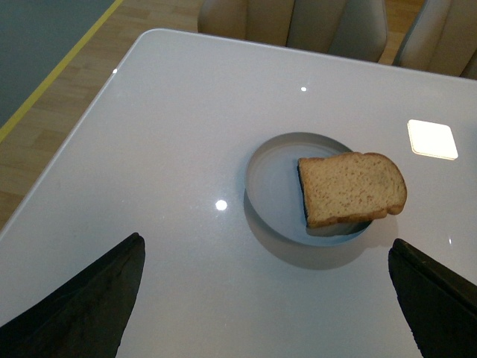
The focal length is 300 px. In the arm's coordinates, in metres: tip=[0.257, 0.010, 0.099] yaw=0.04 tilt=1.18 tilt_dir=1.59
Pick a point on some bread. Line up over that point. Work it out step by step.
Bread: pixel (351, 188)
Going straight down, the gripper lands: below the picture
Gap right in the picture ≈ 0.174 m
Gap up in the picture ≈ 0.212 m
Picture right, in the arm's axes = (cos(yaw), sin(yaw)) = (cos(0.04), sin(0.04)) = (0.999, 0.040)
Picture up, in the arm's axes = (-sin(yaw), cos(yaw)) = (-0.040, 0.999)
Move = gap right × picture right + gap up × picture up = 0.174 × (0.999, 0.040) + 0.212 × (-0.040, 0.999) = (0.165, 0.219) m
Target = tip + move = (0.257, 0.010) + (0.165, 0.219) = (0.422, 0.229) m
Distance to move = √(0.165² + 0.219²) = 0.274 m
Lined up to begin with (within 0.02 m)? 0.274 ≥ 0.02, so no
